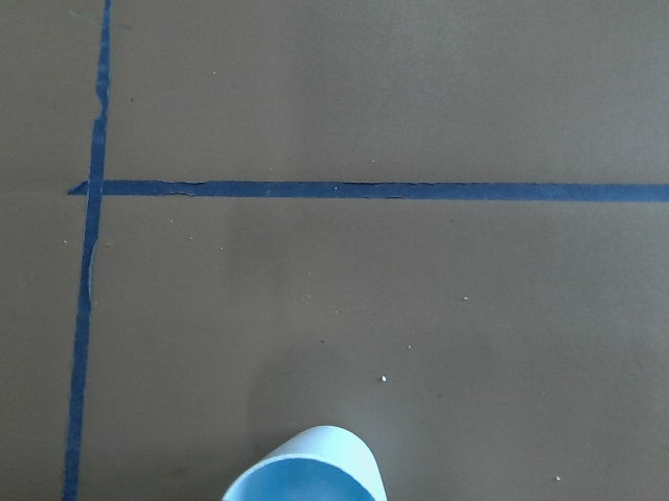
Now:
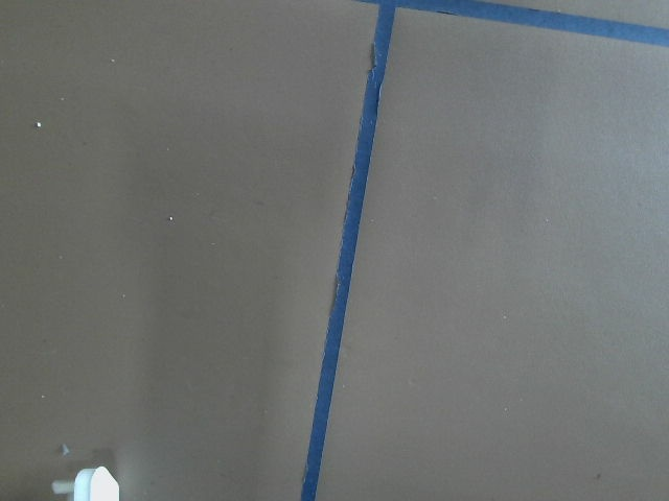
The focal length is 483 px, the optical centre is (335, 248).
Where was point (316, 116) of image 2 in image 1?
out of view
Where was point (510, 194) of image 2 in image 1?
out of view
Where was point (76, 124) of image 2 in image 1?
[426, 373]
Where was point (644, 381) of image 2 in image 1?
out of view
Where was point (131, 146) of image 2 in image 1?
[494, 392]
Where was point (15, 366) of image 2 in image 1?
out of view
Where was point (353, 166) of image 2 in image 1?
out of view
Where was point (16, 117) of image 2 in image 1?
[353, 371]
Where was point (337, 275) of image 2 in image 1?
out of view
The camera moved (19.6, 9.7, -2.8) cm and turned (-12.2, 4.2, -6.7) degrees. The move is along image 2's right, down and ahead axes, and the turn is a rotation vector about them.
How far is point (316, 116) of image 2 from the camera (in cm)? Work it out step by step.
Same point in image 1: out of view, so can't triangulate
Depth: about 30.9 cm
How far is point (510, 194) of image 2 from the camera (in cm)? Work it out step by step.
Same point in image 1: out of view, so can't triangulate
Depth: about 30.9 cm
